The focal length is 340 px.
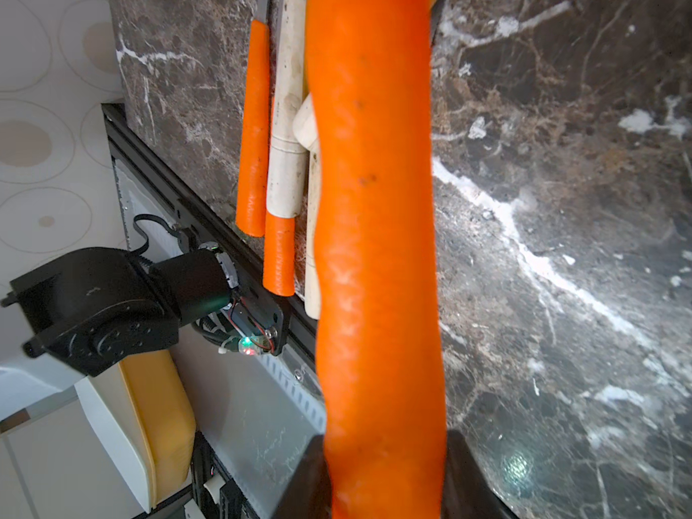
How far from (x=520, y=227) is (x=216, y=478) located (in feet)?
2.62

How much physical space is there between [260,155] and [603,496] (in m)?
0.30

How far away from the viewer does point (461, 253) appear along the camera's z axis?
186mm

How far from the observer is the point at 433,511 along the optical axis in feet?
0.25

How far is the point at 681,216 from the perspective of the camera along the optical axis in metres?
0.11

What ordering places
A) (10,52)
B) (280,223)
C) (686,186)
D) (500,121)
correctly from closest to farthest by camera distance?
1. (686,186)
2. (500,121)
3. (280,223)
4. (10,52)

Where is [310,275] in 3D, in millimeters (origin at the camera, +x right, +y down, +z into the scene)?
(-24, 11, 254)

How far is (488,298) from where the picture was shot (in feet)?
0.60

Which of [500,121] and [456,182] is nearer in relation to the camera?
[500,121]

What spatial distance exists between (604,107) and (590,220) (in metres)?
0.04

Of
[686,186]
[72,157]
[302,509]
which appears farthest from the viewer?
[72,157]

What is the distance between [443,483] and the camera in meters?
0.08

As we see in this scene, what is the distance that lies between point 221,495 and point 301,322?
541 millimetres

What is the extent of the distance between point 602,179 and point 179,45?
1.161 feet

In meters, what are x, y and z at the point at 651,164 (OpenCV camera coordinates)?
(0.116, -0.034, 0.115)

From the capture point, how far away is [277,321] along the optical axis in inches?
13.25

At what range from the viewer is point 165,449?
56.9cm

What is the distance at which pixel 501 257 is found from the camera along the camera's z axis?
0.17 metres

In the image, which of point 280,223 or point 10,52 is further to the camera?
point 10,52

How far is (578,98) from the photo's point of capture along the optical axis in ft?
0.41

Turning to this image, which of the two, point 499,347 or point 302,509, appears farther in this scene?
point 499,347

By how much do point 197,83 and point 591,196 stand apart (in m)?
0.33

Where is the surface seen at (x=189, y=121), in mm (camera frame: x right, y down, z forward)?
(-152, -127, 359)
